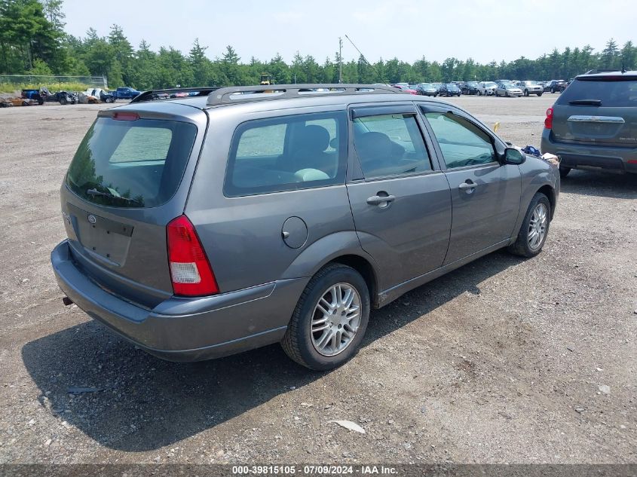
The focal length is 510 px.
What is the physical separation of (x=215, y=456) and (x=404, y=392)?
4.18ft

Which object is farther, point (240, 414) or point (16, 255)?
point (16, 255)

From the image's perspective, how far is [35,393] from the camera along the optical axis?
3410mm

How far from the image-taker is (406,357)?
12.5 ft

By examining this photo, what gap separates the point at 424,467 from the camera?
2.74m

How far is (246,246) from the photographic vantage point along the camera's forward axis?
2.94 meters

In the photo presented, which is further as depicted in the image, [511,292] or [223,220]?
[511,292]

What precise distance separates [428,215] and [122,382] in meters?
2.57

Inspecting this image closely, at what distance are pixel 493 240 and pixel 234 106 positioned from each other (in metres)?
2.98

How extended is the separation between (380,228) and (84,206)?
6.72 feet

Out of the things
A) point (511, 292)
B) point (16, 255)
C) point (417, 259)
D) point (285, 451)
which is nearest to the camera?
point (285, 451)

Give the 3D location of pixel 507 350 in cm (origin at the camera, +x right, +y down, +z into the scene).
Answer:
(143, 85, 389)

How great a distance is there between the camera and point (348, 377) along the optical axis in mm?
3574

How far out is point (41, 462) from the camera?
9.16 feet

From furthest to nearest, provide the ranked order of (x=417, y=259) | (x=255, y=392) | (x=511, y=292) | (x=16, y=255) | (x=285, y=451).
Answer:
(x=16, y=255) → (x=511, y=292) → (x=417, y=259) → (x=255, y=392) → (x=285, y=451)

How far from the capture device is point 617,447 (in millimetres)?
2857

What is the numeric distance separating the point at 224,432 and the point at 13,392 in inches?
60.7

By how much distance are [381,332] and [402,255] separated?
2.28ft

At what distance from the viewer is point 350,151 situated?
3.64 meters

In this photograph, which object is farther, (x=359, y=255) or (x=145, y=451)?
(x=359, y=255)

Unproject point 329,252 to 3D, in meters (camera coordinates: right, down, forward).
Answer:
(0.07, 0.09, 3.32)

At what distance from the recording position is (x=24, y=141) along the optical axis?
17891 mm

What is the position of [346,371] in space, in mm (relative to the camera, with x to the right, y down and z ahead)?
(199, 945, 3650)
